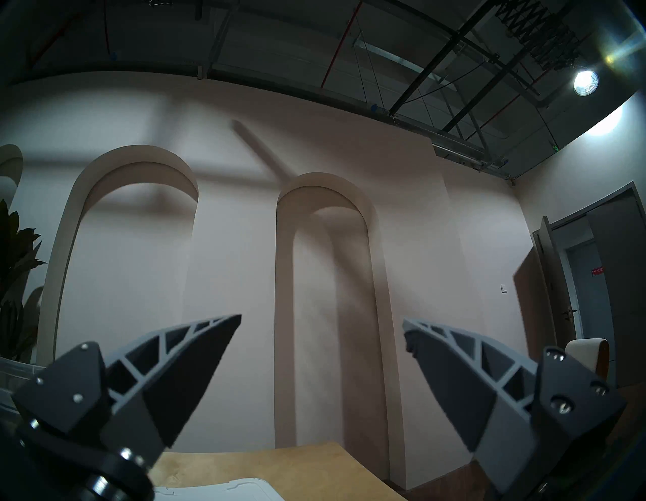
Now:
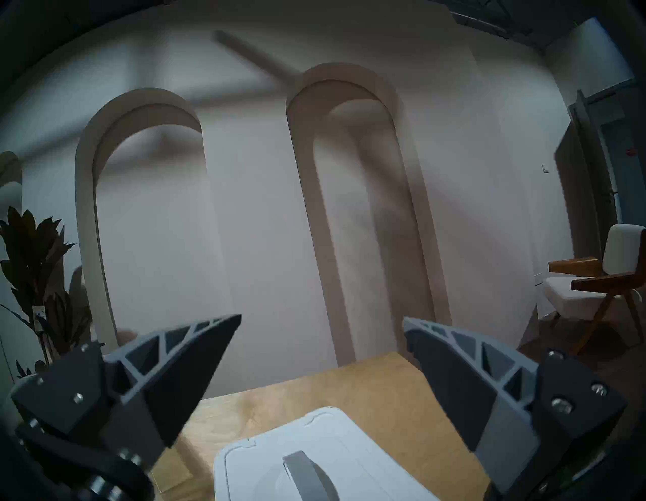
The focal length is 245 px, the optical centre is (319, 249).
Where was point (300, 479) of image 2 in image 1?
out of view
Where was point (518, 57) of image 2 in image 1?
[487, 188]
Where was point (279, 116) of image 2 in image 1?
[269, 206]
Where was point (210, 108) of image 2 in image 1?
[211, 183]
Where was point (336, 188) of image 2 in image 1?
[307, 278]
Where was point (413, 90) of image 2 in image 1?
[387, 207]
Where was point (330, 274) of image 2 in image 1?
[285, 363]
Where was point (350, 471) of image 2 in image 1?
out of view
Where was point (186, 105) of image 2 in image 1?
[190, 174]
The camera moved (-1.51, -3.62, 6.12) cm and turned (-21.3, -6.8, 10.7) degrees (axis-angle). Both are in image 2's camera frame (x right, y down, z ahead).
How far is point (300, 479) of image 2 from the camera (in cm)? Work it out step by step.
Same point in image 1: out of view, so can't triangulate
Estimated depth ≈ 22.5 cm
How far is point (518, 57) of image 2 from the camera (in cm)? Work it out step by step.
Same point in image 1: (487, 188)
Lens distortion: too large to triangulate
Estimated depth ≈ 216.3 cm
